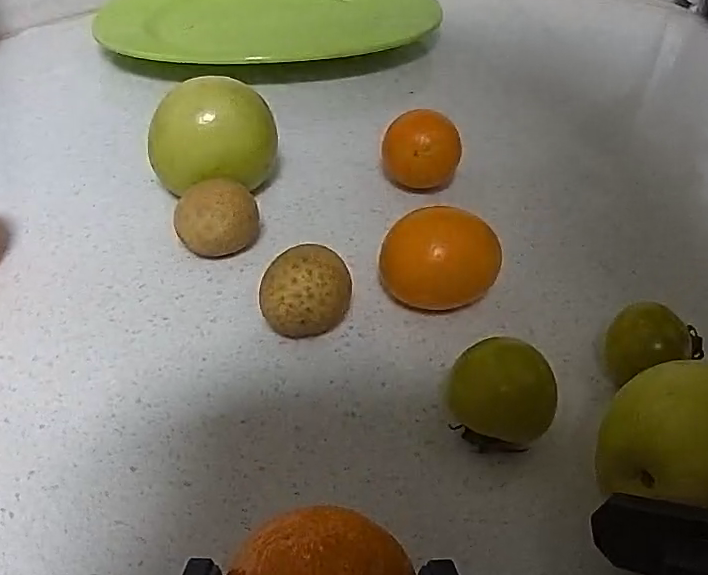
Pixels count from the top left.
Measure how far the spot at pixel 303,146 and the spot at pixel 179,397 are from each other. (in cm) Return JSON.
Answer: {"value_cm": 14}
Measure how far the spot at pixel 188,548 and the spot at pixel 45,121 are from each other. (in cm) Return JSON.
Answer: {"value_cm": 25}
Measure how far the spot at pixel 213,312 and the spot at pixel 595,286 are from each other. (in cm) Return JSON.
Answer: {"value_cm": 13}
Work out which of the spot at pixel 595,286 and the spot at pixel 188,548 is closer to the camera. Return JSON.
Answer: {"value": "spot at pixel 188,548"}
